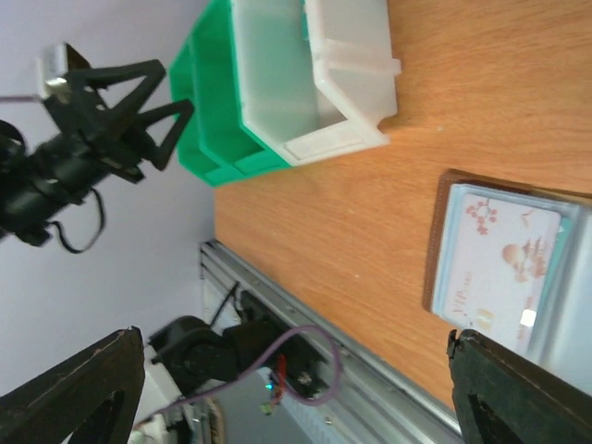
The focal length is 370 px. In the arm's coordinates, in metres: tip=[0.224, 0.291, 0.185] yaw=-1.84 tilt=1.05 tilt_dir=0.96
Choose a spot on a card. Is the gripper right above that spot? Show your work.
Card: pixel (504, 245)
Going straight down, the gripper lands at: (581, 261)
Gap right in the picture ≈ -0.037 m
Gap up in the picture ≈ 0.001 m
Picture right, in the arm's axes = (cos(yaw), sin(yaw)) = (cos(-1.84), sin(-1.84)) = (-0.266, -0.964)
Picture up, in the arm's axes = (-sin(yaw), cos(yaw)) = (0.964, -0.266)
Move = gap right × picture right + gap up × picture up = -0.037 × (-0.266, -0.964) + 0.001 × (0.964, -0.266) = (0.011, 0.035) m
Goal = tip + move = (0.224, 0.291) + (0.011, 0.035) = (0.235, 0.326) m
Length of the move = √(0.011² + 0.035²) = 0.037 m
Lined up (within 0.02 m)? 0.037 ≥ 0.02, so no
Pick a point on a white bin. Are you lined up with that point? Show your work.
White bin: pixel (302, 102)
Going straight down, the gripper lands at: (581, 261)
Gap right in the picture ≈ -0.229 m
Gap up in the picture ≈ 0.106 m
Picture right, in the arm's axes = (cos(yaw), sin(yaw)) = (cos(-1.84), sin(-1.84)) = (-0.266, -0.964)
Picture up, in the arm's axes = (-sin(yaw), cos(yaw)) = (0.964, -0.266)
Move = gap right × picture right + gap up × picture up = -0.229 × (-0.266, -0.964) + 0.106 × (0.964, -0.266) = (0.163, 0.193) m
Goal = tip + move = (0.224, 0.291) + (0.163, 0.193) = (0.387, 0.484) m
Length of the move = √(0.163² + 0.193²) = 0.253 m
Lined up (within 0.02 m)? 0.253 ≥ 0.02, so no
